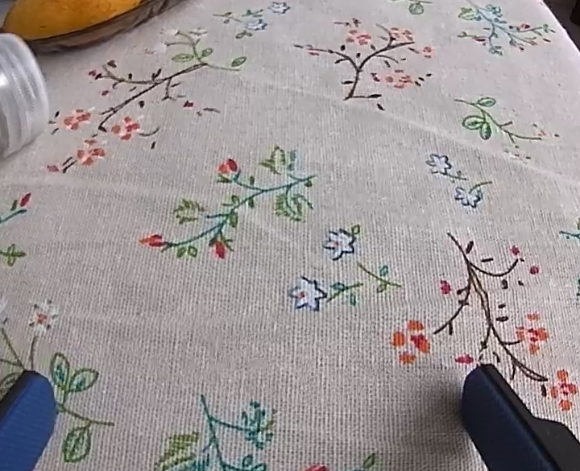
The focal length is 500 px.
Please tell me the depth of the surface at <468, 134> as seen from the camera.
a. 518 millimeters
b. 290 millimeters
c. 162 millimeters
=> c
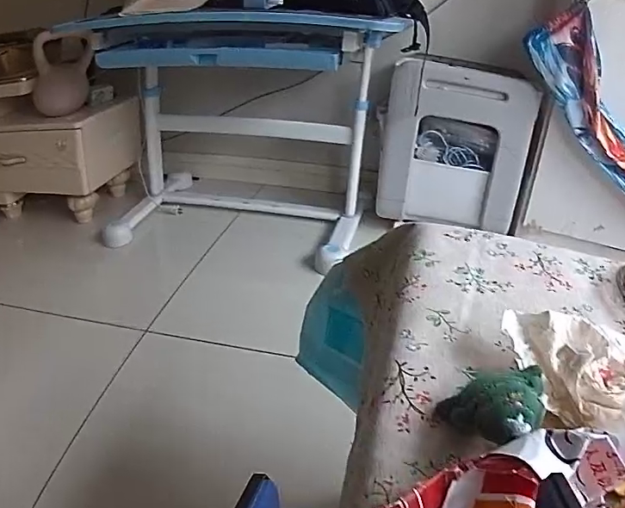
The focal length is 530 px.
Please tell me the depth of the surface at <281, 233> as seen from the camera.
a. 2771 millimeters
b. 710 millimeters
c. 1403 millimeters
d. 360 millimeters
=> c
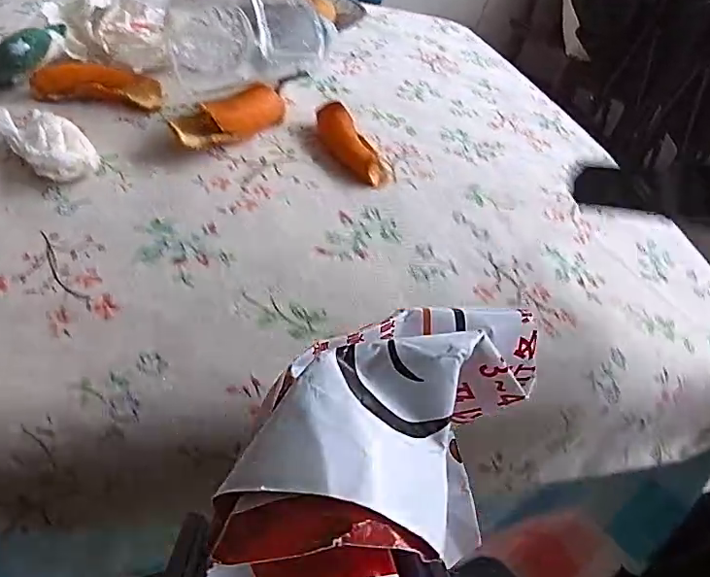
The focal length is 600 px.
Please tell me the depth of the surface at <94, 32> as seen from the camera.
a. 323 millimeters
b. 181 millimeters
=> a
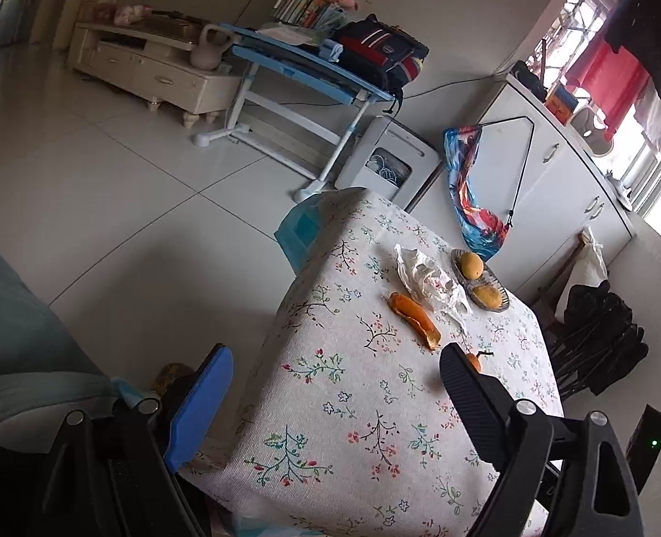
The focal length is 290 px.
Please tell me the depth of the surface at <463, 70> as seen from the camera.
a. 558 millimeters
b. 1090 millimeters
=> b
